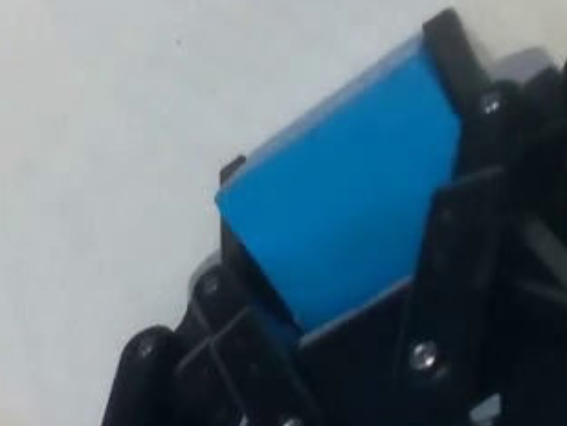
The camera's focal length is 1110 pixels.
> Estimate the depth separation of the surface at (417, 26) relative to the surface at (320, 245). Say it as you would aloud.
Five centimetres
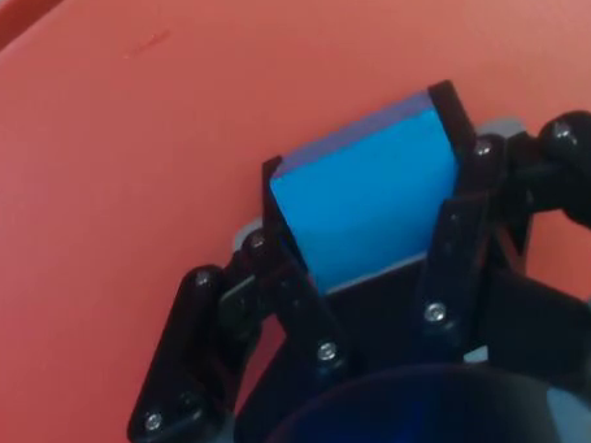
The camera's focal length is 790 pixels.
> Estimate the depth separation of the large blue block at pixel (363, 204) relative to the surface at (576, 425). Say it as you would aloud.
Nine centimetres
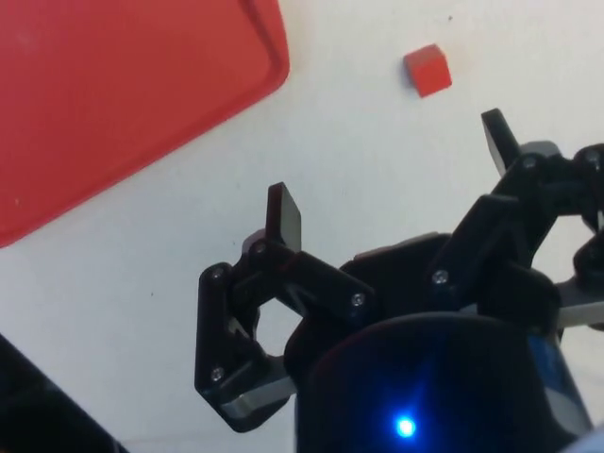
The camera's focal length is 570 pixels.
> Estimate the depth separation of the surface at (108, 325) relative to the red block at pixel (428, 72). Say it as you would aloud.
Seventeen centimetres
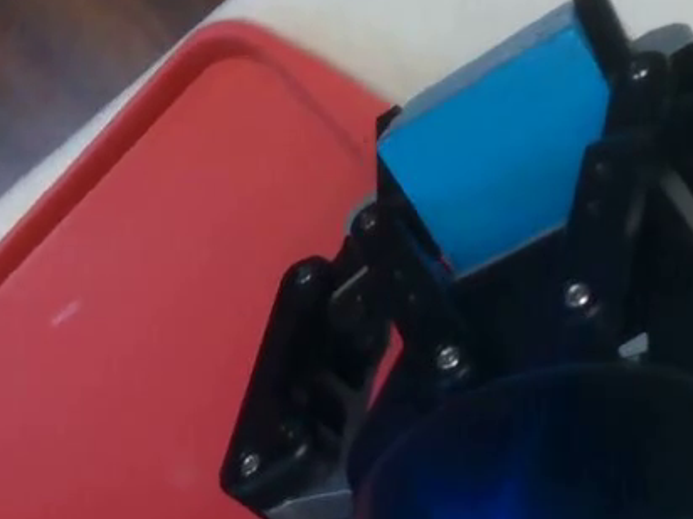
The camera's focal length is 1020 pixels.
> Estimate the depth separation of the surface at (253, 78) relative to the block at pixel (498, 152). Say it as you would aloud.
Nineteen centimetres
